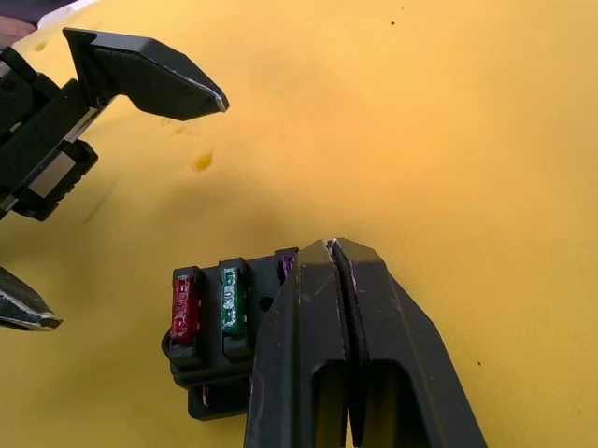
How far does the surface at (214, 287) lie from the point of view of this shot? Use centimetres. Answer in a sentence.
The range from the camera to the surface at (214, 287) is 13.4 cm.
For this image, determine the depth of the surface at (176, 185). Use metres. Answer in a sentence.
Measured from the camera, the surface at (176, 185) is 0.197 m away.
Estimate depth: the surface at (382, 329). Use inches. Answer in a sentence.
The distance between the lens and the surface at (382, 329) is 2.5 in.
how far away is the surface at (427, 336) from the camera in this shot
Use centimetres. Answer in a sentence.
In this image, the depth of the surface at (427, 336) is roughly 6.4 cm.
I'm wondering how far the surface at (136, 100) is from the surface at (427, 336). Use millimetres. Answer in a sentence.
The actual distance between the surface at (427, 336) and the surface at (136, 100) is close to 142 mm.
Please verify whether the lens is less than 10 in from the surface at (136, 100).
Yep
